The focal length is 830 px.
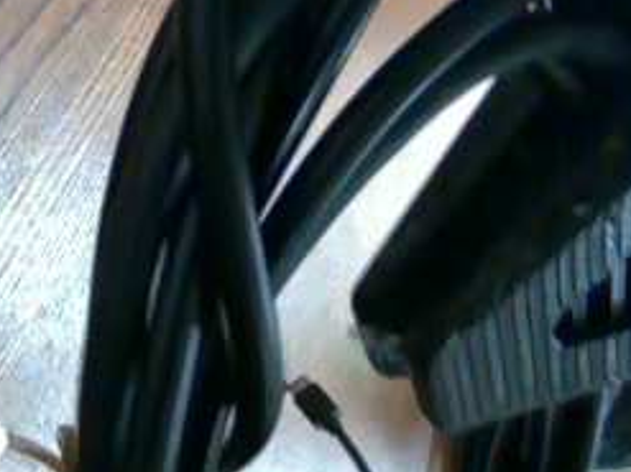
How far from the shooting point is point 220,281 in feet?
0.27

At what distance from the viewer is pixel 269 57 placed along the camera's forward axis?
87 mm

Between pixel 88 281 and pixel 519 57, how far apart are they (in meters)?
0.15

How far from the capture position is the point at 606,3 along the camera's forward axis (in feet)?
0.30

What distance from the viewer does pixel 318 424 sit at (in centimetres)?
30.5

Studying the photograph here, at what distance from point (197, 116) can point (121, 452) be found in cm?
3.5

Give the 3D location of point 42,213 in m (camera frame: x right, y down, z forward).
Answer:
(-0.068, -0.006, 0.201)

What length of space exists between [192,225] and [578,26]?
4.2 cm

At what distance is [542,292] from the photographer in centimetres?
9.0

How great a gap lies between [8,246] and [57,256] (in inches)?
0.64

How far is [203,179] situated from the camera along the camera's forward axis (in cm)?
8.1

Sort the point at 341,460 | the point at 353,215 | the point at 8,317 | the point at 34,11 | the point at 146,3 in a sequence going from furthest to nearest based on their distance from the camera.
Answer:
1. the point at 353,215
2. the point at 341,460
3. the point at 146,3
4. the point at 34,11
5. the point at 8,317

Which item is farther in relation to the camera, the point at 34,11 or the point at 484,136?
the point at 34,11

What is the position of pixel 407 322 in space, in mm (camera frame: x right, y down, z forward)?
(9, 9, 92)

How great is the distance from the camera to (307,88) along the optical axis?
88 mm

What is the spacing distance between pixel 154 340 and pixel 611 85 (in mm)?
53

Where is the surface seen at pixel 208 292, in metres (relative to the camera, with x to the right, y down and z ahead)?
(-0.011, 0.006, 0.085)

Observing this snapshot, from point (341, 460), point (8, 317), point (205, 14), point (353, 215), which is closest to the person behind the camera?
point (205, 14)

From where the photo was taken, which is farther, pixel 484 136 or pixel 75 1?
pixel 75 1

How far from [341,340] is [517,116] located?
25.3cm

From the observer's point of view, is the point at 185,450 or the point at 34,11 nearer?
the point at 185,450

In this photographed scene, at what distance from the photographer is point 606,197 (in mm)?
87

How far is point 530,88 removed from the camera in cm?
9.5
